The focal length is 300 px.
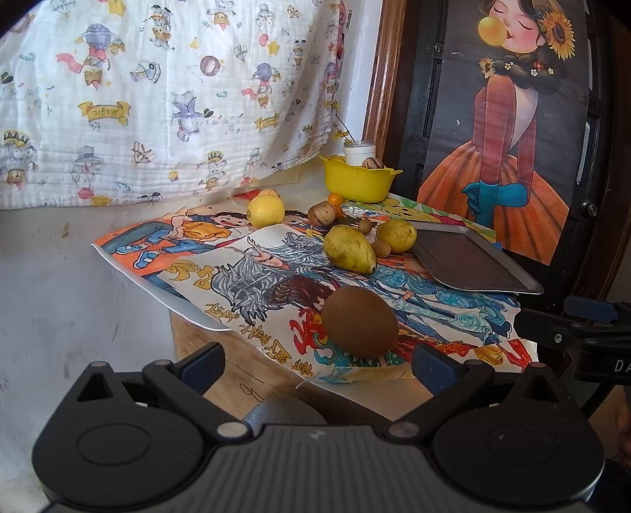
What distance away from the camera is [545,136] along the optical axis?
71.1 centimetres

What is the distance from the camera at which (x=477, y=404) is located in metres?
0.075

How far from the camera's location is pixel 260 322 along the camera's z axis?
0.217 m

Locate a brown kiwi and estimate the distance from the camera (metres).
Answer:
(361, 321), 0.209 metres

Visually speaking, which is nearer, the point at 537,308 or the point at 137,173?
the point at 137,173

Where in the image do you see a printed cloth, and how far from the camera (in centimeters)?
[157, 98], 28.9 centimeters

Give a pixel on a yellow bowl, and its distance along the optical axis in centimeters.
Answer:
(361, 181), 66.9 centimeters

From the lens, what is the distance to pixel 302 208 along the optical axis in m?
0.607

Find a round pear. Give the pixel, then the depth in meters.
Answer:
[396, 234], 0.415 meters

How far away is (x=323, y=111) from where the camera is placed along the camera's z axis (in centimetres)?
65.7

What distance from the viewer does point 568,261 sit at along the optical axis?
817mm

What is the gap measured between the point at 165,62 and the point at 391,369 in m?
0.440

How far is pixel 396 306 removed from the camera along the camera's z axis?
12.00 inches

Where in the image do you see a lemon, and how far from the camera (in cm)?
(266, 210), 42.9 cm

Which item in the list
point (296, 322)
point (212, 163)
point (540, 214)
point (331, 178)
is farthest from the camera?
point (540, 214)

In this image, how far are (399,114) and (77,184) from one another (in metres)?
0.980

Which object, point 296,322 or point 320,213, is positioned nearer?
point 296,322

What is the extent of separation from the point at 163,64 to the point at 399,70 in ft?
2.524

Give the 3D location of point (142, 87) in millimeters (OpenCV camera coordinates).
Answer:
(-223, -237, 263)

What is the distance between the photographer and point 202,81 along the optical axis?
32.7cm

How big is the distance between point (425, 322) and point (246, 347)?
179mm

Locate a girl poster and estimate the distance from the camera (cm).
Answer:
(512, 138), 77.7 cm

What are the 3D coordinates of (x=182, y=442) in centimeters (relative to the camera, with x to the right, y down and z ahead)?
(-2.9, 3.6, 5.1)
